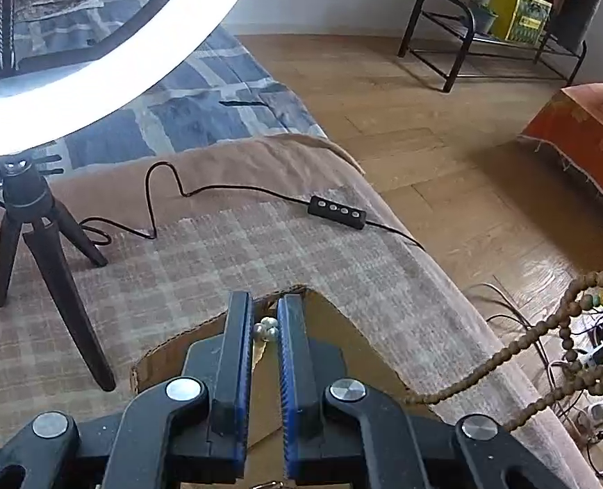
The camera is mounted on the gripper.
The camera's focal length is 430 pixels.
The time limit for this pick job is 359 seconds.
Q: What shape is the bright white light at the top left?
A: A ring, only partly in view
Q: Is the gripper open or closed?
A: The gripper is partly open, with a narrow gap between its jaws.
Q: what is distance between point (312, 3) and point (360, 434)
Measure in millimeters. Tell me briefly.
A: Estimated: 1891 millimetres.
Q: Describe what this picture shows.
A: A dark two-jawed gripper reaches over a piece of cardboard on a checked cloth, with a lit ring light on a tripod, a black cable with a small controller, a string of brown beads and a wooden floor around it.
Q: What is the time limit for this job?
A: The time limit for this job is 359 seconds.
